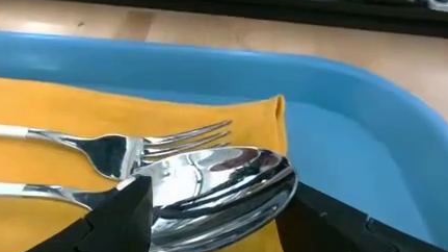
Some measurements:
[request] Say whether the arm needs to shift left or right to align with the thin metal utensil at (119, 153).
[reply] Left
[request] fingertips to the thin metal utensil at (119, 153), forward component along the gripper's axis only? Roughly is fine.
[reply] Around 47 mm
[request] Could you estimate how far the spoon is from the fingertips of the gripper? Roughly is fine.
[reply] Around 4 mm
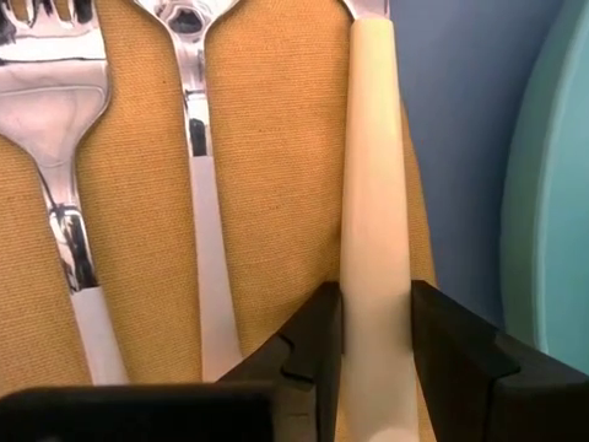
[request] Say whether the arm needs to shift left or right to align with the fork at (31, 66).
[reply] Left
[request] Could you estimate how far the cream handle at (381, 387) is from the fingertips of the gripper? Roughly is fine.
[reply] Around 24 mm
